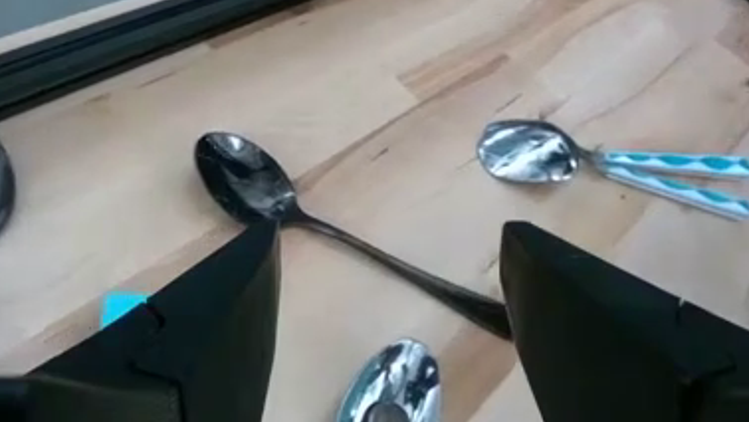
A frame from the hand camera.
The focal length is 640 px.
Q1. With two side-by-side cameras at this spot, which would have the bigger pixel offset between views: the striped handle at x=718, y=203 or the silver spoon at x=397, y=379?
A1. the silver spoon

Q2. If arms enter from the left and right edges of the photo and the nearer arm always does the grasp, should the left arm take the dark shiny spoon at x=242, y=175?
A2. yes

Q3. Working up from the photo's lower edge, would the silver spoon at x=397, y=379 be met later than the striped handle?
A3. no

Q4. Splitting the photo down the middle, which half would be safe to throw away if the striped handle is needed, right or left?
A4. left

Q5. If someone said the striped handle is nearer the camera than the silver spoon at x=397, y=379, would they be wrong or right?
A5. wrong

Q6. In standard image coordinates, is the x value of the striped handle less than half the image width?
A6. no

